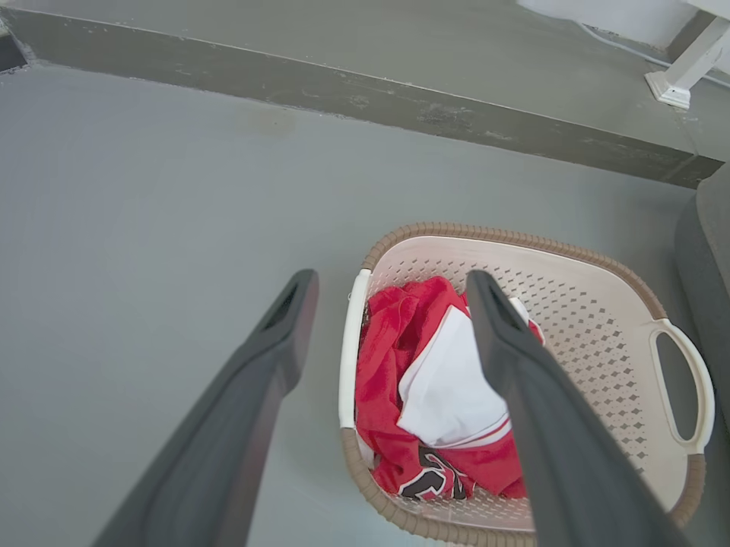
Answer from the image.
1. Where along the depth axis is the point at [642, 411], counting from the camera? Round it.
32 centimetres
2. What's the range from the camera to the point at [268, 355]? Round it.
8 centimetres
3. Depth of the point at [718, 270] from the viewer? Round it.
42 centimetres
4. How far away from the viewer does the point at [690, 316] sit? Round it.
50 centimetres
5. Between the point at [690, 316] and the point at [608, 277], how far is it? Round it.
28 centimetres
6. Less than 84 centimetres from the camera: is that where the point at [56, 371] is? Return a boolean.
true
